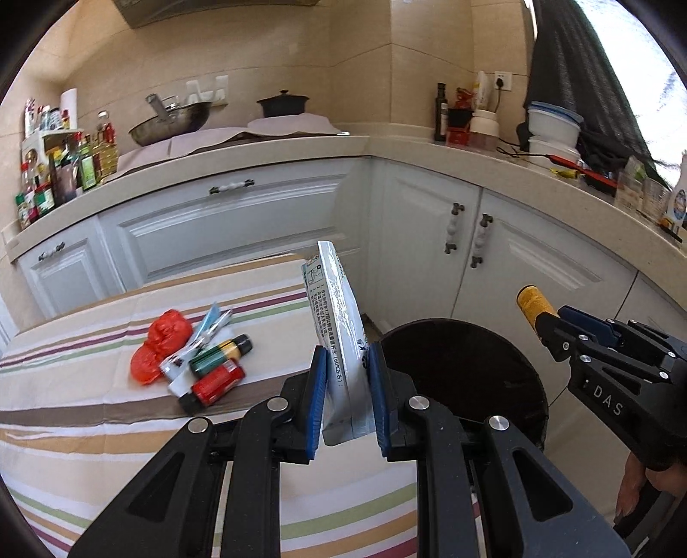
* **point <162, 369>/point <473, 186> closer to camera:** point <162, 369>
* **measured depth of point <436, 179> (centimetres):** 54
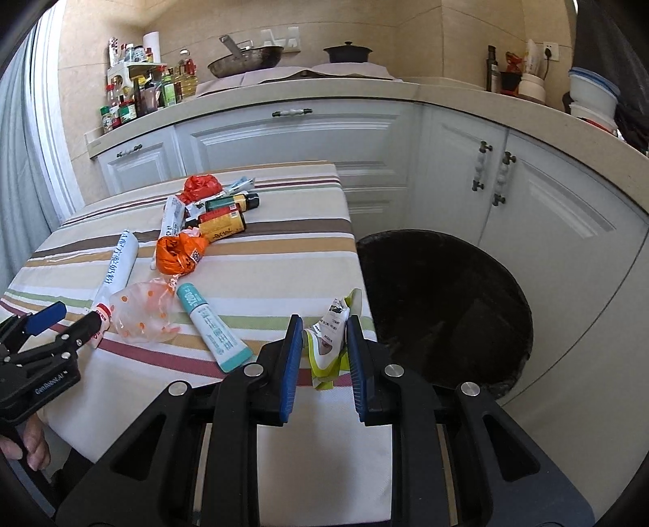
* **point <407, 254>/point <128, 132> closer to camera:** point <407, 254>
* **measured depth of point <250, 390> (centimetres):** 7
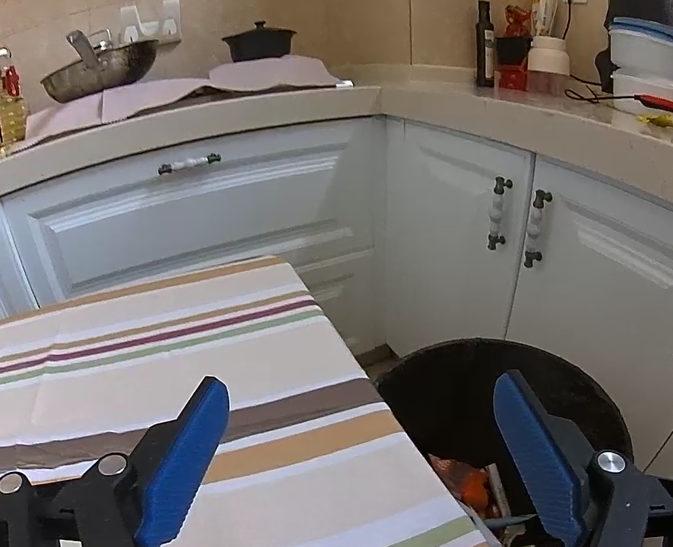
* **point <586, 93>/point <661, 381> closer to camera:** point <661, 381>
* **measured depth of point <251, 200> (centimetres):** 78
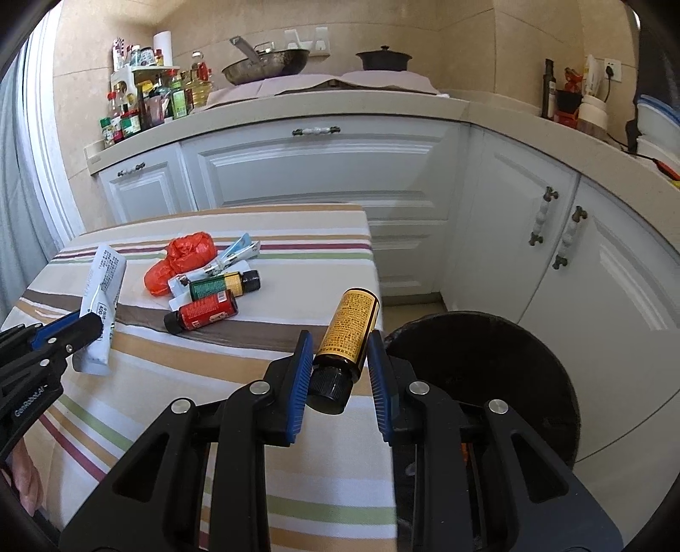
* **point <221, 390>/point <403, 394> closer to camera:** point <403, 394>
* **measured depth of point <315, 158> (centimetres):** 63
